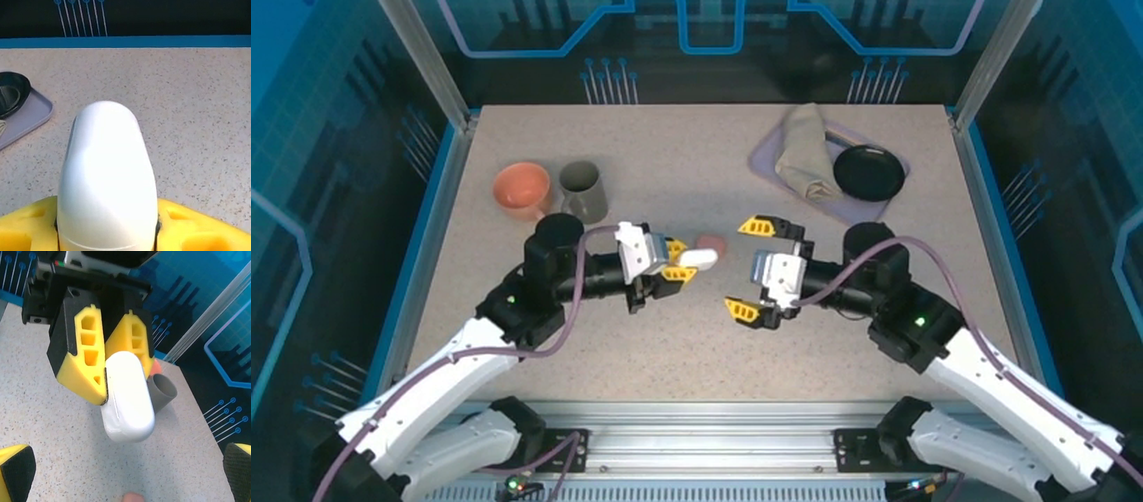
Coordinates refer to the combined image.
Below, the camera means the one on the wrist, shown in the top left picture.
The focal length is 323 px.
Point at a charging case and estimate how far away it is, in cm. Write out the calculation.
Pixel: (106, 175)
Endpoints: (58, 199), (157, 199)
Apparent span = 157 - 58 = 99 px
Physical span ≈ 2.0 cm
Depth = focal length × physical span / apparent span = 323 × 2.0 / 99 = 6.5 cm
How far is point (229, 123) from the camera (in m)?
0.490
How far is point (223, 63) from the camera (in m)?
0.618
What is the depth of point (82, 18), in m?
0.785
